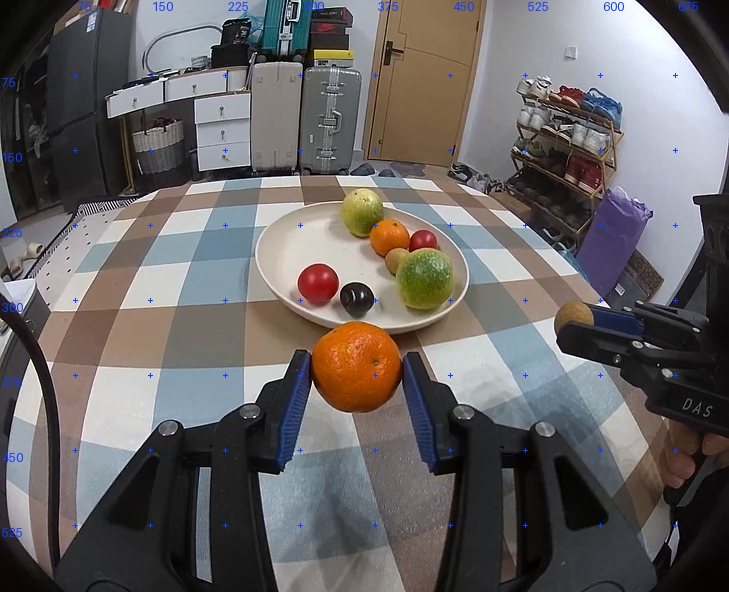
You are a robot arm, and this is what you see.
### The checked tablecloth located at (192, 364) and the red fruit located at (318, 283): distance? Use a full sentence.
distance from the checked tablecloth located at (192, 364) to the red fruit located at (318, 283) is roughly 11.4 cm

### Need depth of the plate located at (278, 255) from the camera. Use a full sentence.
The camera sees the plate located at (278, 255) at a depth of 26.2 cm.

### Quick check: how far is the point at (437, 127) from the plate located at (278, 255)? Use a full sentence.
Measured in 3D, the distance from the point at (437, 127) to the plate located at (278, 255) is 243.9 cm.

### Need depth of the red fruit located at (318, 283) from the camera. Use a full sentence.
Seen from the camera, the red fruit located at (318, 283) lies at a depth of 21.1 cm.

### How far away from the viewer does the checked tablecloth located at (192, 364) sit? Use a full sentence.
From the lens, the checked tablecloth located at (192, 364) is about 16.8 cm away.

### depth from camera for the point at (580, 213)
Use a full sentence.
Relative to the camera, the point at (580, 213) sits at a depth of 115.0 cm.

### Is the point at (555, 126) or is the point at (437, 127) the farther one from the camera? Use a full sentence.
Of the point at (555, 126) and the point at (437, 127), the camera is farther from the point at (437, 127).

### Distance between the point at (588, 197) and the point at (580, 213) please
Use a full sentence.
The Euclidean distance from the point at (588, 197) to the point at (580, 213) measures 15.2 cm.

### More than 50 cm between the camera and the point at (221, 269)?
nope

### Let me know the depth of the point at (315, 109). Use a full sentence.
The depth of the point at (315, 109) is 141.2 cm.

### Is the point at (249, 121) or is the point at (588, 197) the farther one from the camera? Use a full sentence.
Comparing the point at (588, 197) and the point at (249, 121), the more distant object is the point at (249, 121).

